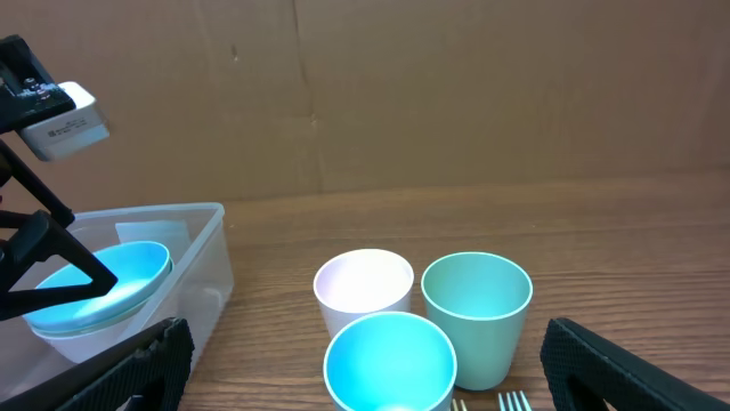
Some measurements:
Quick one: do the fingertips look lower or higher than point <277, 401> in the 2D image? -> higher
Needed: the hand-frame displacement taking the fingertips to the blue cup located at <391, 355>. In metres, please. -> 0.020 right / 0.127 down / 0.114 forward
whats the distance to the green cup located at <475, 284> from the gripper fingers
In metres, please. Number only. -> 0.233
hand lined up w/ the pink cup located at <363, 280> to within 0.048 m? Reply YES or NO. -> NO
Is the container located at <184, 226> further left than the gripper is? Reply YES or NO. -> YES
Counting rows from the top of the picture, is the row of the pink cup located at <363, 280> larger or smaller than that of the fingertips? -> smaller
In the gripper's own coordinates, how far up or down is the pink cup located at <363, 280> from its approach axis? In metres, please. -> 0.120 down
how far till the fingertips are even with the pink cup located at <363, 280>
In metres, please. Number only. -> 0.190
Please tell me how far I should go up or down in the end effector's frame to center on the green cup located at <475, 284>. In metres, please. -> 0.117 down
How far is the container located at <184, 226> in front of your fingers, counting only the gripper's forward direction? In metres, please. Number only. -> 0.282
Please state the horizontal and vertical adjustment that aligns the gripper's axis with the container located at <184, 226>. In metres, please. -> 0.196 left / 0.118 down
